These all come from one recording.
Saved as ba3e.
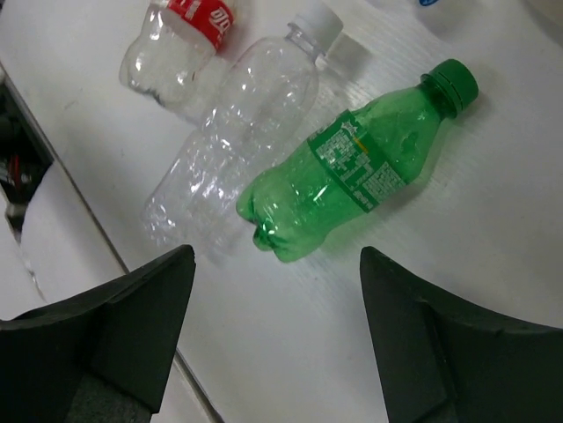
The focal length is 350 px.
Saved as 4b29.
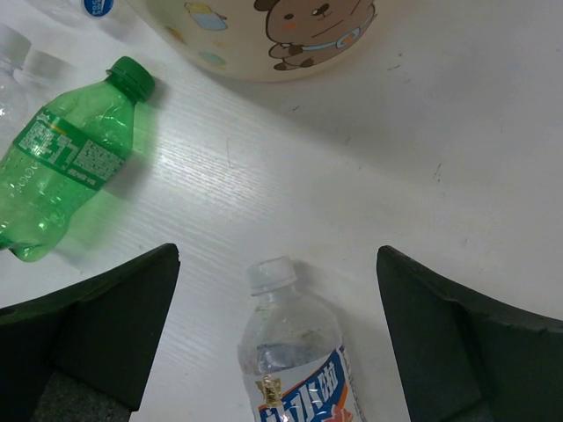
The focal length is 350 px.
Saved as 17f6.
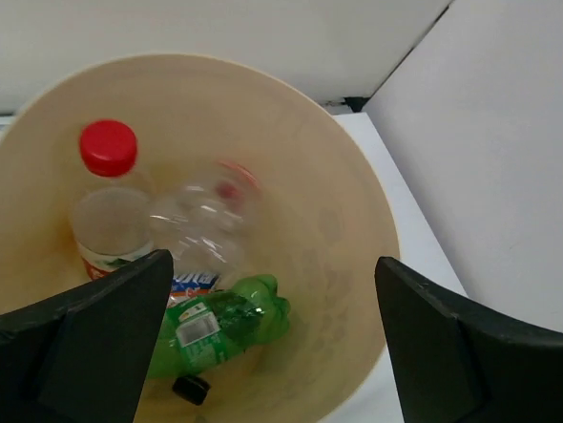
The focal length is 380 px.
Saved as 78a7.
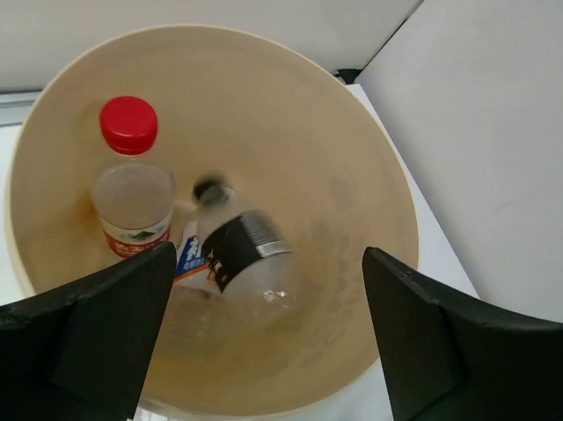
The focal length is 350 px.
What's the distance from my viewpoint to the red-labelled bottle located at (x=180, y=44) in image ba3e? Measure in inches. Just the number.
10.9
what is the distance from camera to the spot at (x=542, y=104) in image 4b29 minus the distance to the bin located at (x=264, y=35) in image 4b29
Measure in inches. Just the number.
2.8
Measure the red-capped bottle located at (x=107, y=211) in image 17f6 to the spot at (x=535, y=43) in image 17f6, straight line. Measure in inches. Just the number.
21.1
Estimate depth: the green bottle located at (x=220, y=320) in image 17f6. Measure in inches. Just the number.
11.9
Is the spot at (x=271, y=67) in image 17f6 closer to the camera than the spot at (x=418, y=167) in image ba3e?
No.
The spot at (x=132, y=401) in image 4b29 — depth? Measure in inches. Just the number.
4.2
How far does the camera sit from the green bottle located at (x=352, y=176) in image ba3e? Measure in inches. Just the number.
7.6
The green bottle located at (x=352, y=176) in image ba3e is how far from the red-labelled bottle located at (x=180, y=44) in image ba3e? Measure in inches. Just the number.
7.4
